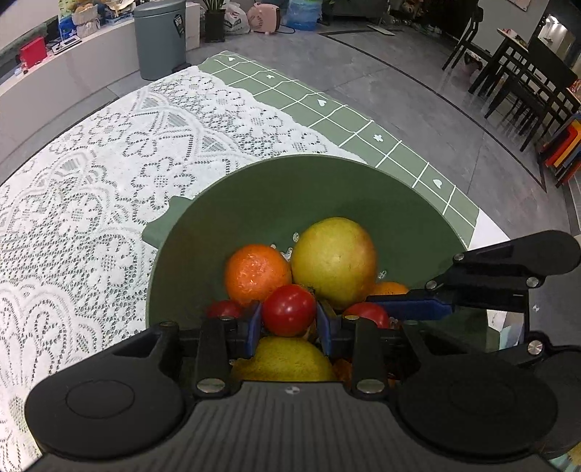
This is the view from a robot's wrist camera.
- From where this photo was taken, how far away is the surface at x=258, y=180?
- Looks like 16.8 centimeters.
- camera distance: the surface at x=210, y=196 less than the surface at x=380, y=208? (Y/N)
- Y
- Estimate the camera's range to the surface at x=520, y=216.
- It's 100.6 centimeters away.
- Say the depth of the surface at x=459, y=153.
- The camera is 112.3 centimeters from the surface at x=459, y=153.
